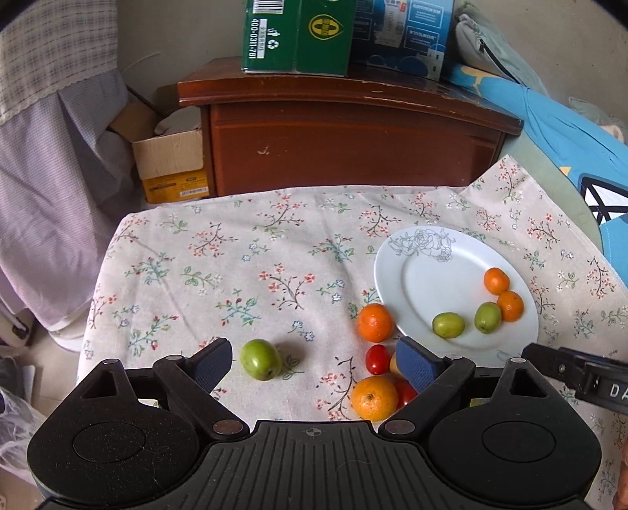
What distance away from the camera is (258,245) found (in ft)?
1.06

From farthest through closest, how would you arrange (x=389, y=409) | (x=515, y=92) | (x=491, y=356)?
1. (x=515, y=92)
2. (x=491, y=356)
3. (x=389, y=409)

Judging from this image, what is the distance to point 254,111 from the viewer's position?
297mm

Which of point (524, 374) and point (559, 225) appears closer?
point (524, 374)

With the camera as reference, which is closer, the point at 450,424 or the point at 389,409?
the point at 450,424

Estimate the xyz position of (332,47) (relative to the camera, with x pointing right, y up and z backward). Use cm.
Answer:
(1.9, 24.0, -24.8)

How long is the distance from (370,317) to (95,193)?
467 millimetres

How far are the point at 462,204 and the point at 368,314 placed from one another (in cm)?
29.1

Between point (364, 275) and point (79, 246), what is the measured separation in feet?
1.53

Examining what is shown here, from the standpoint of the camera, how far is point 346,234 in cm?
35.0

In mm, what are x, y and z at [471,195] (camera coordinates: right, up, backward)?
(267, 128, -436)

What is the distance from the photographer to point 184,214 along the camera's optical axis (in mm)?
343

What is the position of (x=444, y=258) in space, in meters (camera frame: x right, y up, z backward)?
(0.158, 0.015, -0.332)

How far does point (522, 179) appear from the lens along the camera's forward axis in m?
0.36

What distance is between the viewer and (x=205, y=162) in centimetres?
33.9

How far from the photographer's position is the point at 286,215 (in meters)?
0.36

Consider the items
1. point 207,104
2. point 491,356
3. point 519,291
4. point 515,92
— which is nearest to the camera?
point 491,356

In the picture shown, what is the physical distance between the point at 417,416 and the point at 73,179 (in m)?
0.50

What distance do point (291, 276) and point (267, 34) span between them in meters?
0.26

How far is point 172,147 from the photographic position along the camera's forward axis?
41.5cm

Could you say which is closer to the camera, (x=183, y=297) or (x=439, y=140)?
(x=183, y=297)

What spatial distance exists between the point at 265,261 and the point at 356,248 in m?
0.10

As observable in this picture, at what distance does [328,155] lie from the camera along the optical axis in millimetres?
363
